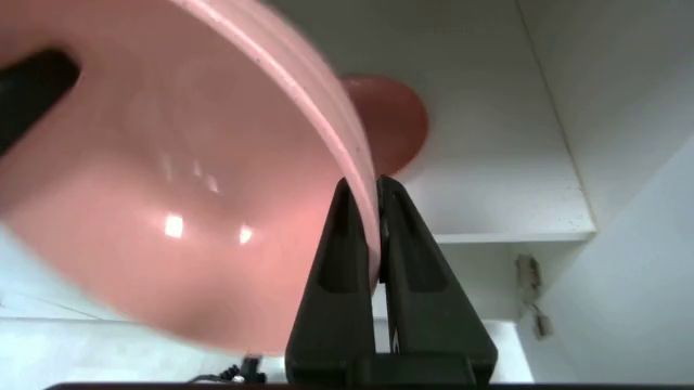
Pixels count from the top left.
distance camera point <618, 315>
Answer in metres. The depth is 0.256 meters.
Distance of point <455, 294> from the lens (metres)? 0.075 meters from the camera.
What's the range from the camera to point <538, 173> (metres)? 0.303 meters or so.
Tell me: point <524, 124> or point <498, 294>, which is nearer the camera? It's point <524, 124>.
